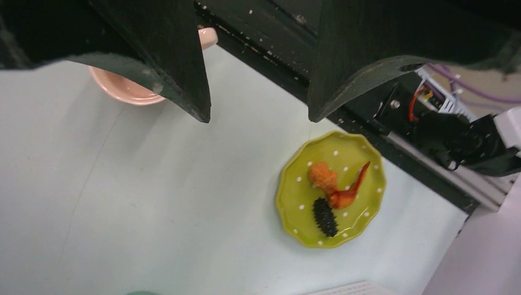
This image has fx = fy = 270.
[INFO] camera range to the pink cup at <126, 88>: 0.274 meters.
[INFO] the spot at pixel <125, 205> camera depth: 0.351 meters.
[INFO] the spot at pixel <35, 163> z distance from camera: 0.313 meters.
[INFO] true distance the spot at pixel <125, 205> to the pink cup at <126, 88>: 0.165 meters.
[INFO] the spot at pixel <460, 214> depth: 0.551 meters.
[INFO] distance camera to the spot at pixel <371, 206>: 0.453 meters.
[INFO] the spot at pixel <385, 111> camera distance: 0.436 meters.
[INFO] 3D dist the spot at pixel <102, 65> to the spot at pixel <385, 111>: 0.445 meters.
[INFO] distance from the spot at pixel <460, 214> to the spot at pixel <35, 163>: 0.745 meters.
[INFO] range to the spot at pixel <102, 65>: 0.072 meters.
